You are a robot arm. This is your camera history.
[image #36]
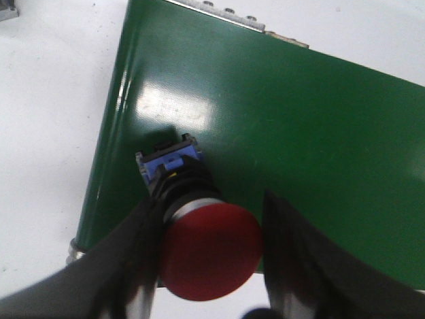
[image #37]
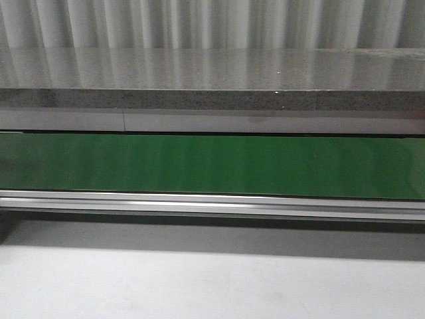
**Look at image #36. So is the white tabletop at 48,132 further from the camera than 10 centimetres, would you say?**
yes

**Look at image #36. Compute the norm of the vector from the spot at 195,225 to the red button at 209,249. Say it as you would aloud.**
one centimetre

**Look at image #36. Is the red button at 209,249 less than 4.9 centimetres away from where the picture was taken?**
no

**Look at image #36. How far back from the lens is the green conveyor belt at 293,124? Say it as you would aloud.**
twenty-two centimetres

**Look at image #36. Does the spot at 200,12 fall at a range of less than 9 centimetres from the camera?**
no

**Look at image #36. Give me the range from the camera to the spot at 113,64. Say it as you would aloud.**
twenty-five centimetres

